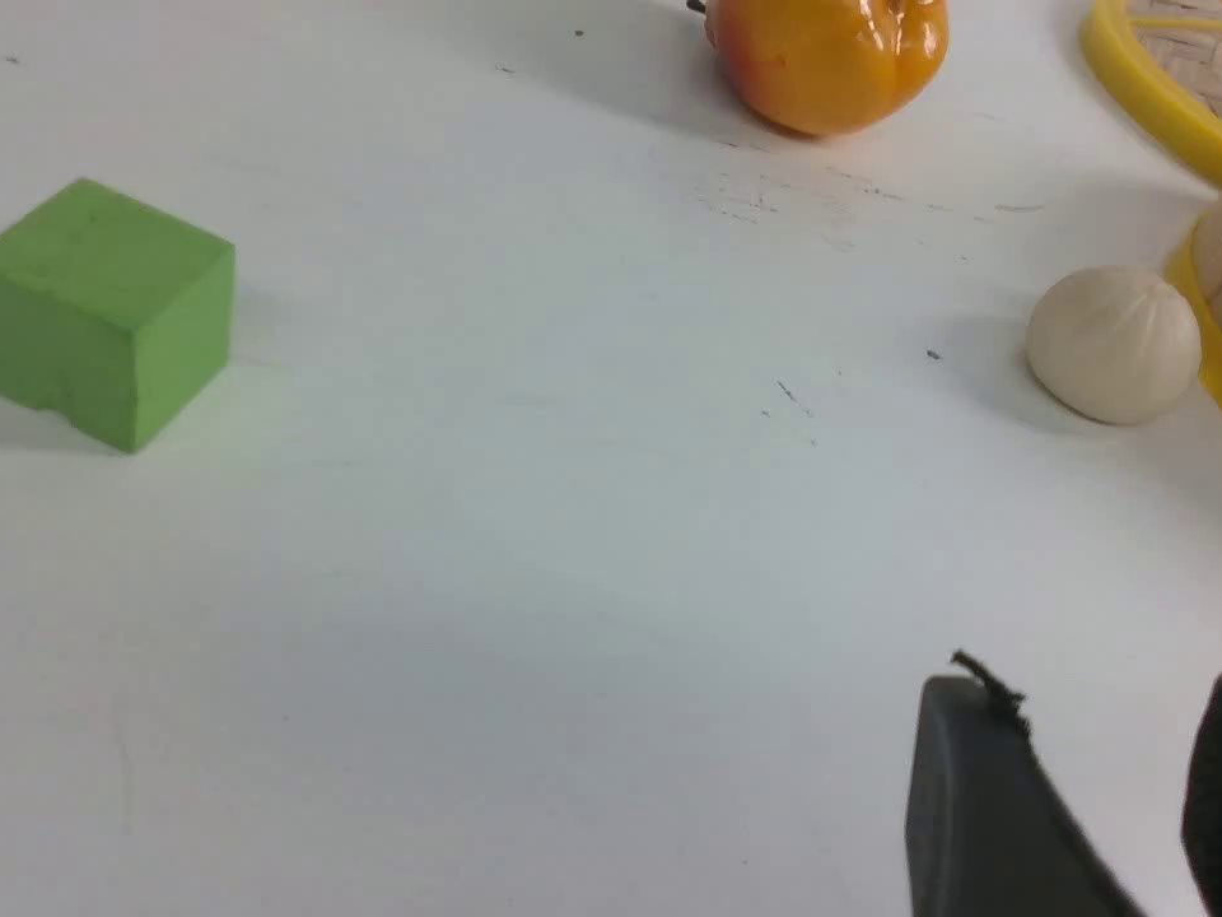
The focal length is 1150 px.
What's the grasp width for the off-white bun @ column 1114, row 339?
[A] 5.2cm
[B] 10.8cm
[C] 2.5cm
[A] 5.2cm
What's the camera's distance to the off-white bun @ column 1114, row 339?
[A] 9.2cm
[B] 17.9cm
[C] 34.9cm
[C] 34.9cm
